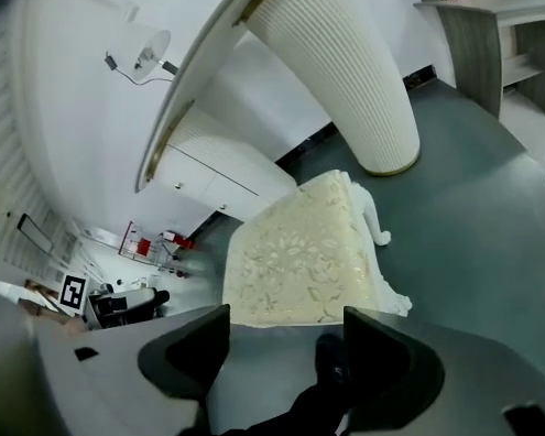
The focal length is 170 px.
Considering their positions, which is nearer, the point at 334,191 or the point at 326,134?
the point at 334,191

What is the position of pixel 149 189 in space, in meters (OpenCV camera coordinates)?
(-1.203, -0.285, 1.437)

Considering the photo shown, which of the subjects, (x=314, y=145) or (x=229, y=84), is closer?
(x=229, y=84)

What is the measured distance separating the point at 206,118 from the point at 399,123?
2.386ft

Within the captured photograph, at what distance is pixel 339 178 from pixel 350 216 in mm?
71

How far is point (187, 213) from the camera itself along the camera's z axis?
173.9cm

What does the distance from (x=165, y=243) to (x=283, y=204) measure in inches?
106.23

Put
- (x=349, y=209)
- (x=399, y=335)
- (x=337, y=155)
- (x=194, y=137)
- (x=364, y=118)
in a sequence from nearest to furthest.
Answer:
(x=399, y=335) < (x=349, y=209) < (x=364, y=118) < (x=194, y=137) < (x=337, y=155)

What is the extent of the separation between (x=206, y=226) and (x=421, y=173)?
2044 mm

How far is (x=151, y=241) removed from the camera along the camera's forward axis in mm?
2289

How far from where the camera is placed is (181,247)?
2633 millimetres

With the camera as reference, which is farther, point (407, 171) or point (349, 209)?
point (407, 171)

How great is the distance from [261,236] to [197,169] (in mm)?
468

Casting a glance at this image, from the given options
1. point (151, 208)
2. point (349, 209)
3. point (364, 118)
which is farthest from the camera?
point (151, 208)

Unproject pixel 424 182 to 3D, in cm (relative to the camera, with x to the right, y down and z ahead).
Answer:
(53.0, -13.6, 44.8)

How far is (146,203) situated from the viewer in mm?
1595

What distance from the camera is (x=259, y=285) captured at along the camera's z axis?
321 mm

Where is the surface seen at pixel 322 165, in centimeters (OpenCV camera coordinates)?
(27.0, -29.3, 87.8)

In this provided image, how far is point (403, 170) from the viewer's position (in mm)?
526

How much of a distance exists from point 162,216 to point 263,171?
63.04 inches

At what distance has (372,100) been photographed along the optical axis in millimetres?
367

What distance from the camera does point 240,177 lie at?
2.434 feet

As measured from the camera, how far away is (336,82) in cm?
35.5
